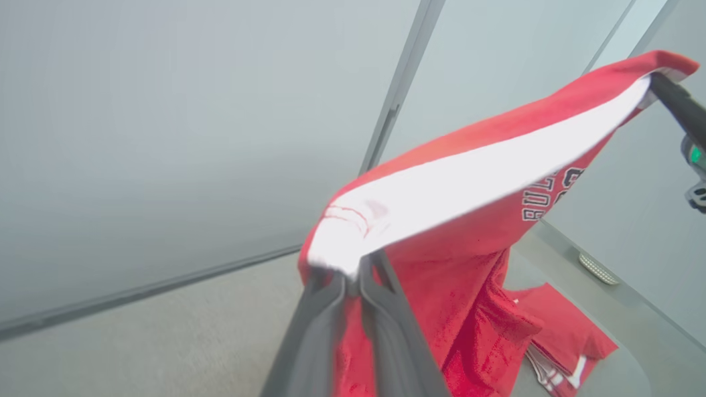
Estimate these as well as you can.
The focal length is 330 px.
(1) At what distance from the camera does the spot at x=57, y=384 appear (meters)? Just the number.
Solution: 0.290
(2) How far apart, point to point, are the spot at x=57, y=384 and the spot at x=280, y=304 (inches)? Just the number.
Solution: 9.2
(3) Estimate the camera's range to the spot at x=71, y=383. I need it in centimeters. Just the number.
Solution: 29.5
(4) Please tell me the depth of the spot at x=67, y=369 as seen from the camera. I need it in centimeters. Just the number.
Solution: 30.4
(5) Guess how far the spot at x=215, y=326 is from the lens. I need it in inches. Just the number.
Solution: 15.1
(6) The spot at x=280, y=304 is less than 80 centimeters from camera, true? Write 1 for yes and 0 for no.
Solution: 1
